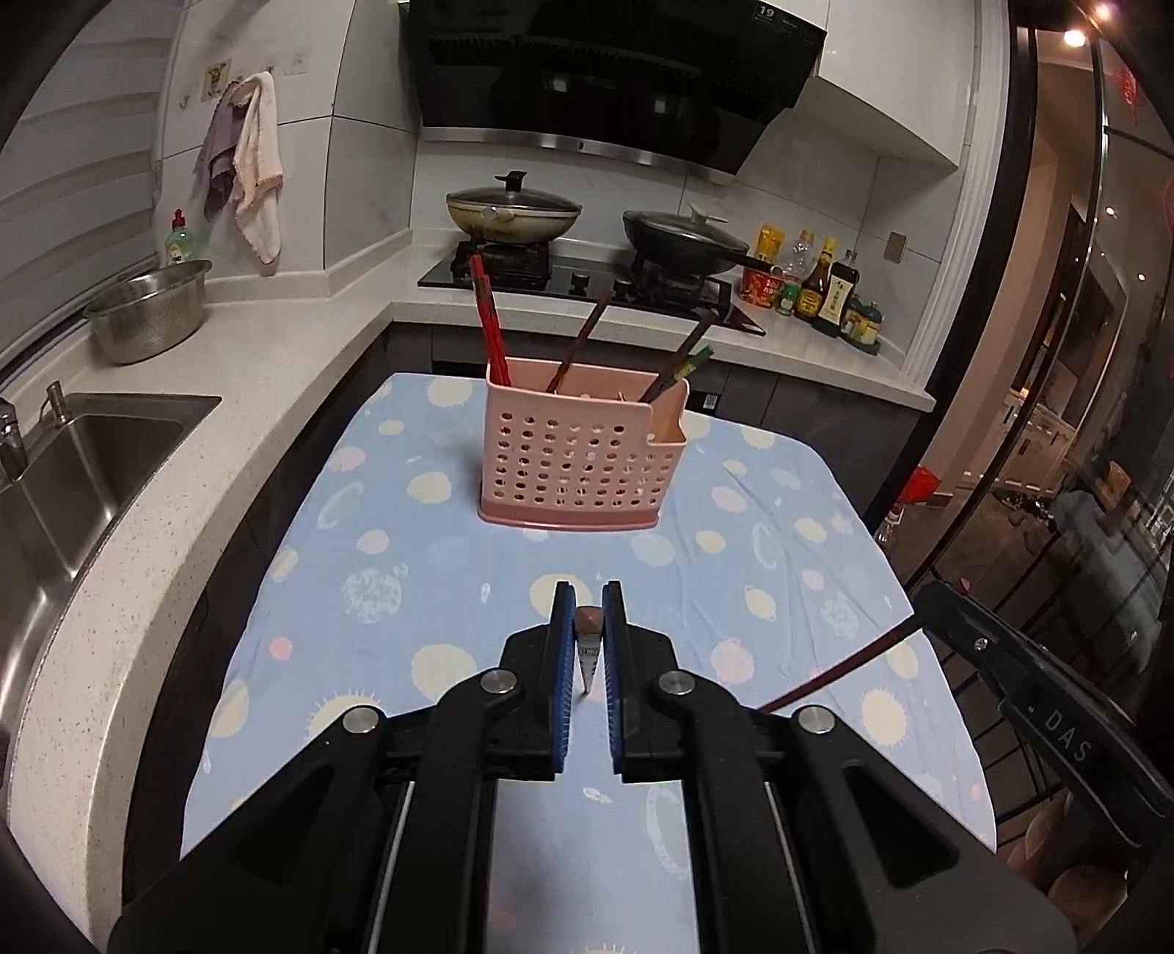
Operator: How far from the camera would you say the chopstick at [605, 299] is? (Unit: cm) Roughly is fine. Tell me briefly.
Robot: Close to 39 cm.
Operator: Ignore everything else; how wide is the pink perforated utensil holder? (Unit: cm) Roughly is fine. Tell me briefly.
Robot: It measures about 18 cm.
